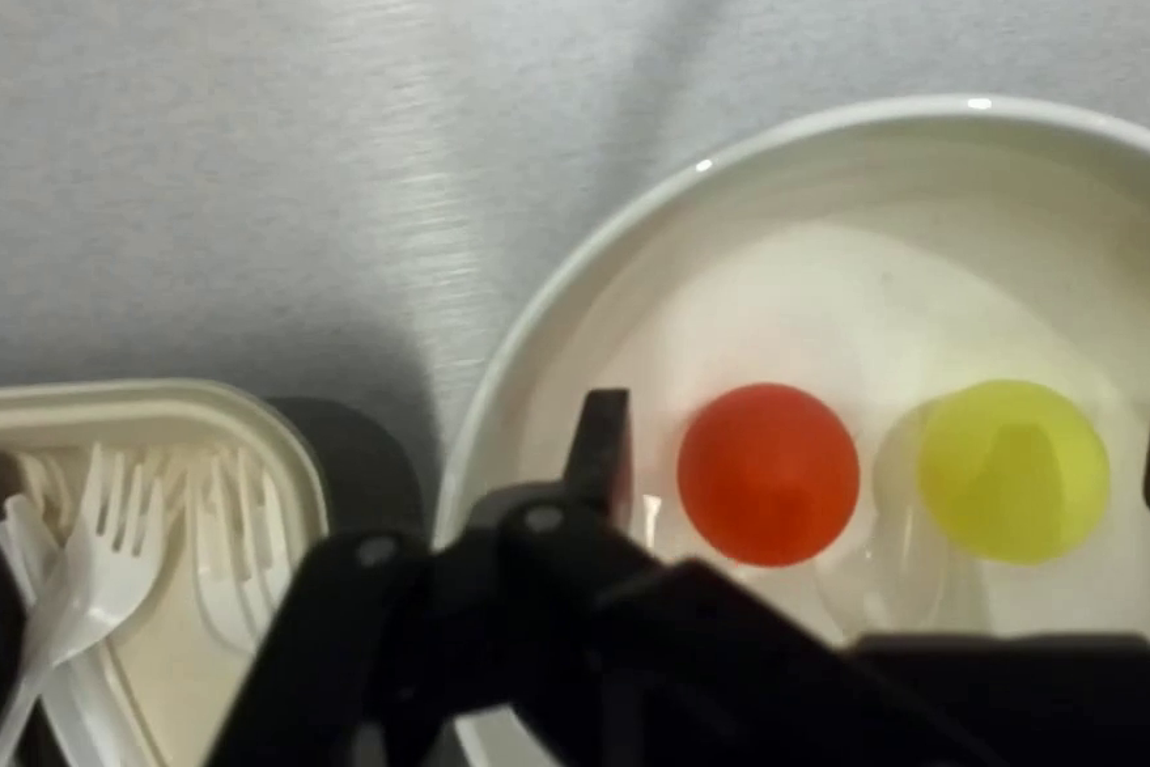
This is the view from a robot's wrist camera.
**Question:** How wide is the yellow ball @ <1013, 461>, so I know how far to open the claw?
**Answer:** The yellow ball @ <1013, 461>: about 0.039 m.

**Question:** gripper aperture needed for the red ball @ <768, 457>?
**Answer:** Looks like 0.039 m.

**Question:** What's the camera's distance to the yellow ball @ <1013, 461>?
**Answer:** Close to 0.201 m.

